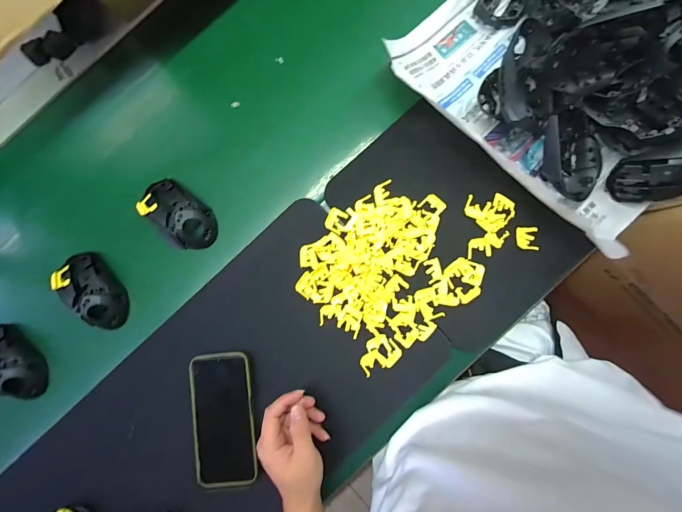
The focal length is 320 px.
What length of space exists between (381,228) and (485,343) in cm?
20.8

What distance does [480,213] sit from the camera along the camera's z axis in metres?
0.425

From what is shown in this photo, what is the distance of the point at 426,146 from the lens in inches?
17.06

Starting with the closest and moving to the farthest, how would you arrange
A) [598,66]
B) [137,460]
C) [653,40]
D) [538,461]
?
[538,461] → [653,40] → [598,66] → [137,460]

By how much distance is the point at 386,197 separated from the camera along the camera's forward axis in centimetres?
43.3

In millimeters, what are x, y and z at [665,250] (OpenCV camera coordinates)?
(502, -8, 496)

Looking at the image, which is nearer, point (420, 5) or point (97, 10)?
point (97, 10)

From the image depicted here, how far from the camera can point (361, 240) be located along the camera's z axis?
0.424m

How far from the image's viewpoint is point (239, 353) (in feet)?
1.392

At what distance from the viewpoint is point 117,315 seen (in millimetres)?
443

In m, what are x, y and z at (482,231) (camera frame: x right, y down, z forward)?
(0.187, -0.032, 0.423)

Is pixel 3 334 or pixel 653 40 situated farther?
pixel 3 334

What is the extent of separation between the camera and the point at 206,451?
0.420 metres

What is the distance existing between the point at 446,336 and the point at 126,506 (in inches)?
18.63

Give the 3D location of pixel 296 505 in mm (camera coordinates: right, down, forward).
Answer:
(-49, 276, 355)

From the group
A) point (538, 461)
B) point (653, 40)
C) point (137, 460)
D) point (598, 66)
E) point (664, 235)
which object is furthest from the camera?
point (664, 235)

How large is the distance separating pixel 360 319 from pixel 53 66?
1.978 ft

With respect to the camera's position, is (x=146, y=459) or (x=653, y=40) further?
(x=146, y=459)

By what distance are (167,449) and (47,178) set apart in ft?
1.442

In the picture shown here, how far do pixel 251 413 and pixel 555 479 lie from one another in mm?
331

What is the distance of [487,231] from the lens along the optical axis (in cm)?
41.9

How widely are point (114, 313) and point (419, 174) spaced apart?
0.460 metres

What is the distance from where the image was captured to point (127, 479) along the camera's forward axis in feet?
1.406
